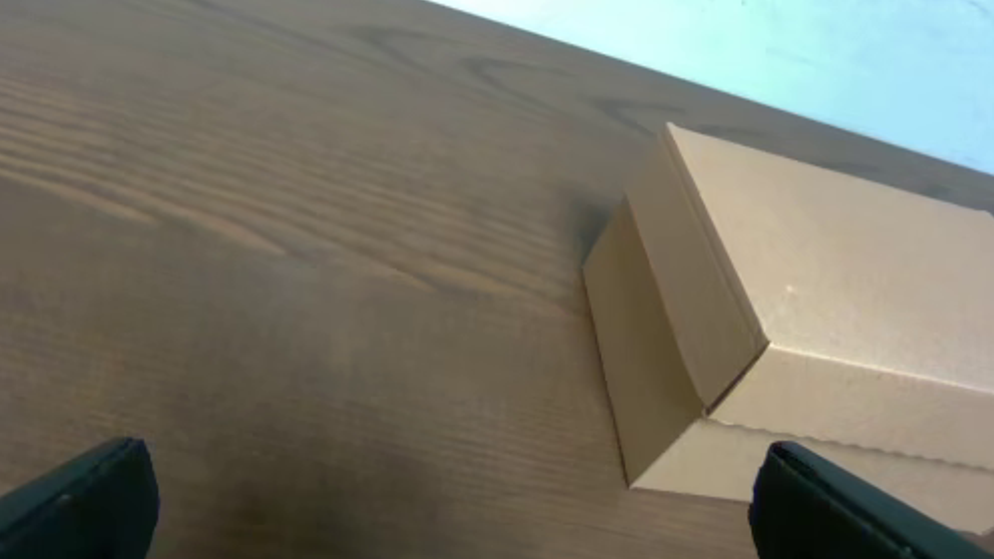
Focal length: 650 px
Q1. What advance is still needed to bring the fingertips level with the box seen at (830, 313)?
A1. Looking down the gripper's axis, the fingertips are behind the box seen at (830, 313) by 125mm.

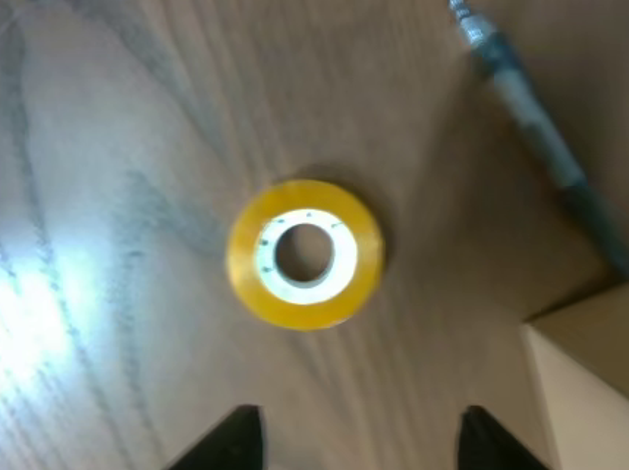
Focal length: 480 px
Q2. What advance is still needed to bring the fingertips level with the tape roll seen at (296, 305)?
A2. Looking down the gripper's axis, the fingertips are behind the tape roll seen at (296, 305) by 81mm.

